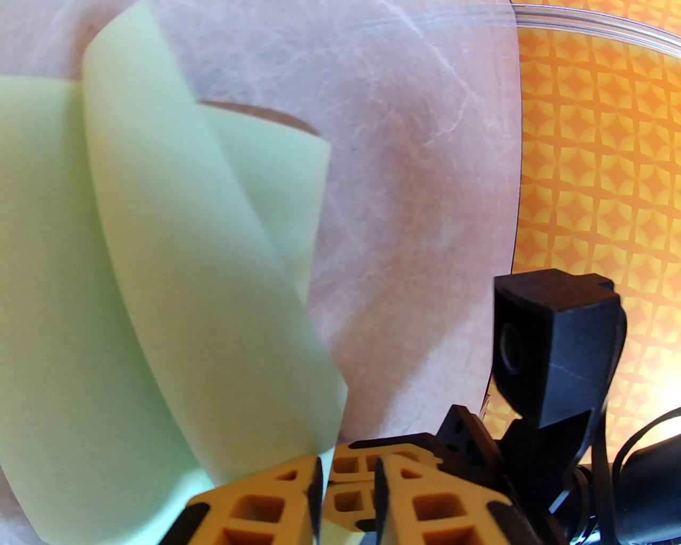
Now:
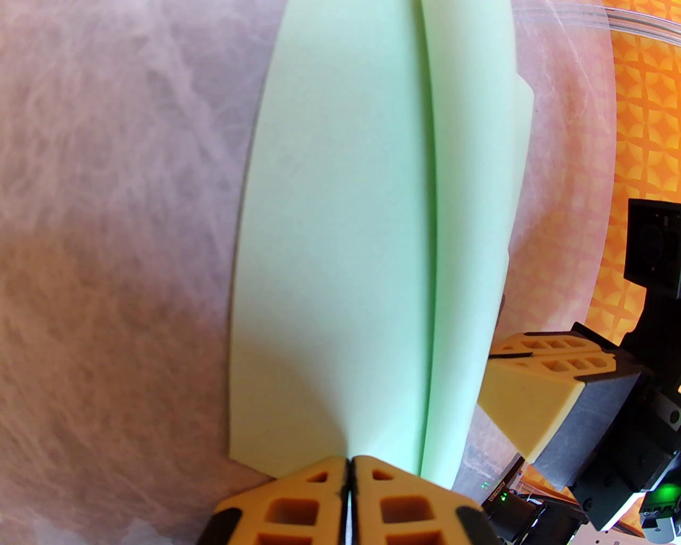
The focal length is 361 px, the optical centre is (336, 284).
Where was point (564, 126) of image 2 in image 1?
[415, 151]
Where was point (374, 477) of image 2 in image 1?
on the gripper
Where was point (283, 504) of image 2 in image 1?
on the gripper
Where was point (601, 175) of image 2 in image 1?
[497, 184]
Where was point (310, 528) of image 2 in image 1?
on the gripper
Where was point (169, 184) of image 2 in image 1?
out of view
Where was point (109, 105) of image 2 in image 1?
out of view
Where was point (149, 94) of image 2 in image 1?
out of view
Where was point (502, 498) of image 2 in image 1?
hidden
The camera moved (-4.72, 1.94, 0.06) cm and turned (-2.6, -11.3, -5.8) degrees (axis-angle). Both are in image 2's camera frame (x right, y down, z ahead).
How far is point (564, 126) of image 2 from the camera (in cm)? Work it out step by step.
Match in image 1: (415, 151)
Lens distortion: too large to triangulate
Depth ≈ 14.6 cm
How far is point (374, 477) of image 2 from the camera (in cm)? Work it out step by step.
Match in image 1: it moves with the camera, so can't triangulate
Depth ≈ 7.8 cm
